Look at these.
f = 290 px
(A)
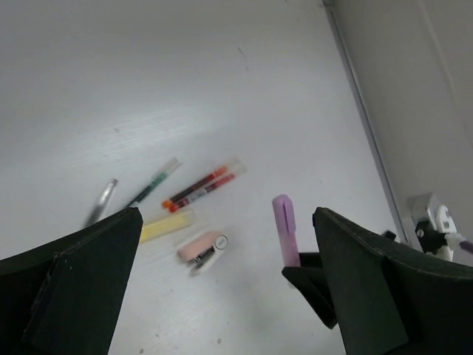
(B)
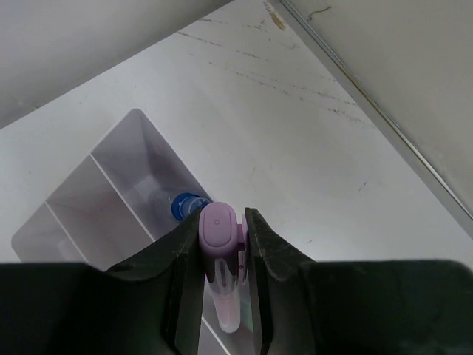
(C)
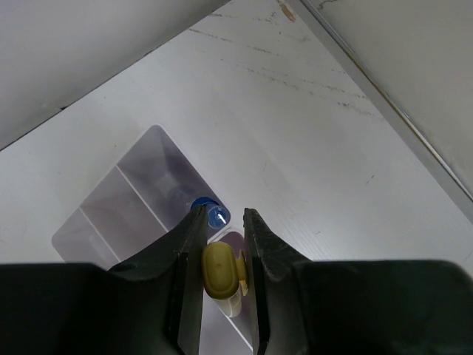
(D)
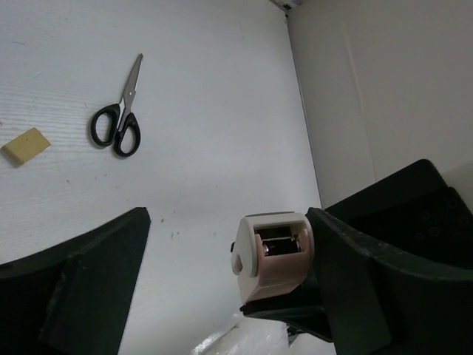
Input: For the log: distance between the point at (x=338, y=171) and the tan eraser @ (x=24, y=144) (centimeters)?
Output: Around 80.8 centimetres.
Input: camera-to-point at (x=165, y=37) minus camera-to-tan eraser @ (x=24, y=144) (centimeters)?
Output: About 17.9 centimetres further away.
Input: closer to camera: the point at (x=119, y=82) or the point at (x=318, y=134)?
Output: The point at (x=119, y=82) sits closer.
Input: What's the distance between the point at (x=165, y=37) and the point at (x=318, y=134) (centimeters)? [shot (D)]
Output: 59.7 centimetres
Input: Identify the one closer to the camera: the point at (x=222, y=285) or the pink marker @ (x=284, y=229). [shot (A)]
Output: The pink marker @ (x=284, y=229) is the nearer one.
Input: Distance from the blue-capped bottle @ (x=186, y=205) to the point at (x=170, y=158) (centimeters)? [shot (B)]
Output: My estimate is 3.8 centimetres.
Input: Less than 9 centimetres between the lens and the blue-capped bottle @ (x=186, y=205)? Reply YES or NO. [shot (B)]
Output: NO.
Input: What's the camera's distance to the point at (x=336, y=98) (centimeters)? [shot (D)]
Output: 87.5 centimetres from the camera.
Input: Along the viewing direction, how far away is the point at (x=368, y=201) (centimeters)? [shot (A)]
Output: The point at (x=368, y=201) sits about 62.0 centimetres away.
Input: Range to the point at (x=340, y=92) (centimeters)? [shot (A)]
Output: Maybe 62.2 centimetres.
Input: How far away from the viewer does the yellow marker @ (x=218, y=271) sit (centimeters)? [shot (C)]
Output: That's 12.4 centimetres.
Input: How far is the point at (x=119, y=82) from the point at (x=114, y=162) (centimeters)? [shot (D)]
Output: About 10.9 centimetres, straight-line.
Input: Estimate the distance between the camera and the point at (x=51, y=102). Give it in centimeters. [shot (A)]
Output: 34.8 centimetres or so.
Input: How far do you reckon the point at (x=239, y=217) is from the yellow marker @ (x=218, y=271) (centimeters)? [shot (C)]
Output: 21.7 centimetres
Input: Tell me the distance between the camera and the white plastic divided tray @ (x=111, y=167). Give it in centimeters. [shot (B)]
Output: Somewhere near 23.9 centimetres.
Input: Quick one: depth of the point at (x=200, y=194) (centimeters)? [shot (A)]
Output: 42.3 centimetres.
